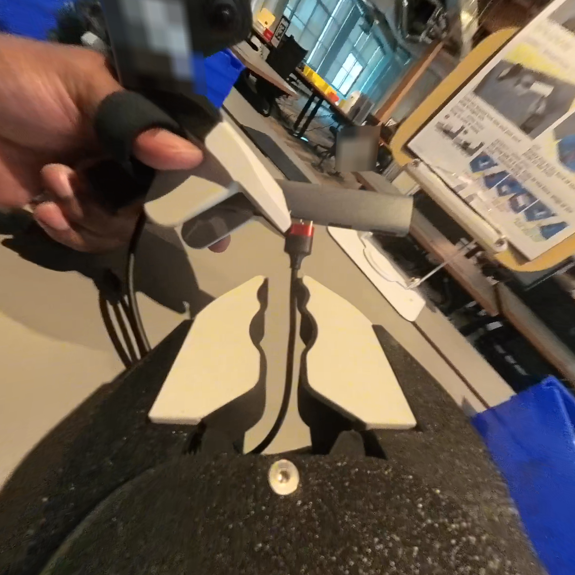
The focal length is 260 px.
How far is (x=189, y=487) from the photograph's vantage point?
0.045 meters

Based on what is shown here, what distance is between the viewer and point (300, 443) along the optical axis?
7.28 inches

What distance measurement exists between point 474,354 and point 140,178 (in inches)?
24.59

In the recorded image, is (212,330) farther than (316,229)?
No

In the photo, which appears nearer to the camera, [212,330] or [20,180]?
[212,330]

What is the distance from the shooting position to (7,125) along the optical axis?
117mm

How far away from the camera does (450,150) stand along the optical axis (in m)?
0.456

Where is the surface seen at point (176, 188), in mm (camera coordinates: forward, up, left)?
(129, 49, 55)

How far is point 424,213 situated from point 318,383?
335.2cm

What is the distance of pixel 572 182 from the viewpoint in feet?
1.298

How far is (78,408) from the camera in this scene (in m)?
0.126

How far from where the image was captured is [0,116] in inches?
4.53

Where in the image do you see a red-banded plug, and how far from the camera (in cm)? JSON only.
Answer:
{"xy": [301, 232], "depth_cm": 13.9}

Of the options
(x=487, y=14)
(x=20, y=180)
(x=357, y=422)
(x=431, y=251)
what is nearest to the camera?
(x=357, y=422)

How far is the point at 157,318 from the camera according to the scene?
18.1 cm

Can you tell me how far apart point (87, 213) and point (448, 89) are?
1.879 ft

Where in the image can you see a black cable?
[290,337]

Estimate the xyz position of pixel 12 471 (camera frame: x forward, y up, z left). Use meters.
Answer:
(0.102, -0.076, 0.113)

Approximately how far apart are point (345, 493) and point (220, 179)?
0.128 meters
